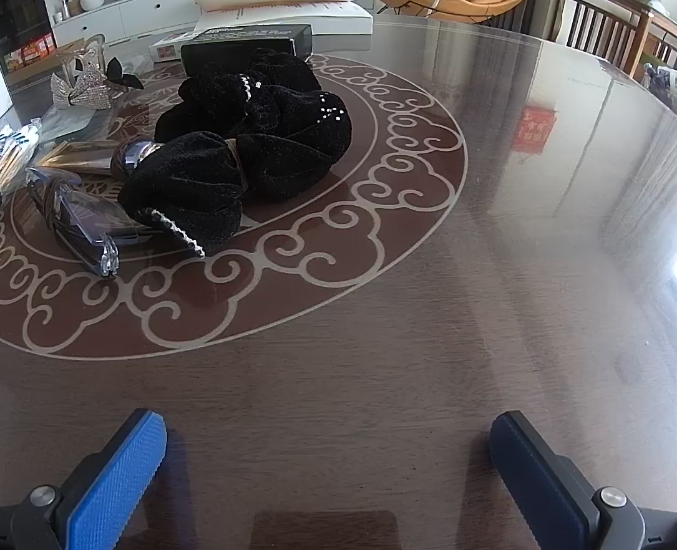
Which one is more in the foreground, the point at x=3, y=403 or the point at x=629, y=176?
The point at x=3, y=403.
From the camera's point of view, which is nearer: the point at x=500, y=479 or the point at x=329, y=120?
The point at x=500, y=479.
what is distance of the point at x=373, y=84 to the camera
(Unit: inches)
10.9 inches.
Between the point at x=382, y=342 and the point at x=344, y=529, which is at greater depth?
The point at x=382, y=342.
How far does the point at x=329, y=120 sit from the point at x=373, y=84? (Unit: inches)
5.2 inches.
